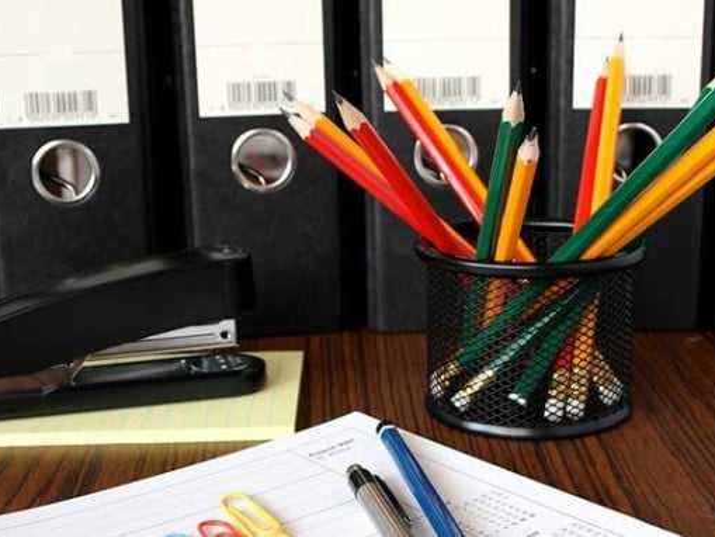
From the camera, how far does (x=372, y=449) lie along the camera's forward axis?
516mm

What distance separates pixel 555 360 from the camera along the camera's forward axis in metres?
0.54

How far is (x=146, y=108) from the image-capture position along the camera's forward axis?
25.9 inches

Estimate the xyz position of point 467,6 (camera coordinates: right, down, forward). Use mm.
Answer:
(65, -156, 644)

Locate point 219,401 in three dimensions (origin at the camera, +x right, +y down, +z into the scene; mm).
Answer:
(-75, 72, 590)

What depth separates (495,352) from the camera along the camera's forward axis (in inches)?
21.3

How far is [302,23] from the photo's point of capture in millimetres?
649

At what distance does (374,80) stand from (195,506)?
303 millimetres

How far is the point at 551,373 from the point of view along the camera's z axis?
21.4 inches

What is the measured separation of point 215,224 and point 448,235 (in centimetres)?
18

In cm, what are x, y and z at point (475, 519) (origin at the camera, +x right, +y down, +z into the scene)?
(5, 10, 45)

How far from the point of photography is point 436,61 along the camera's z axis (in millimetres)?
652

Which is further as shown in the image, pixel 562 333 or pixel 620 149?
pixel 620 149

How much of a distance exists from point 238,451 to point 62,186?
0.22 m

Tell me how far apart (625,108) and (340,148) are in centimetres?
20

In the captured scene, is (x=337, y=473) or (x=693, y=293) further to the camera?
(x=693, y=293)

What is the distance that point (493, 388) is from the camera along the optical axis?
546mm

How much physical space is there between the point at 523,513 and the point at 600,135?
22 centimetres

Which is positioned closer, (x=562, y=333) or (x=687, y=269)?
(x=562, y=333)

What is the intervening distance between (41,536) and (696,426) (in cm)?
33

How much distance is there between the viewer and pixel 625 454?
0.53 metres
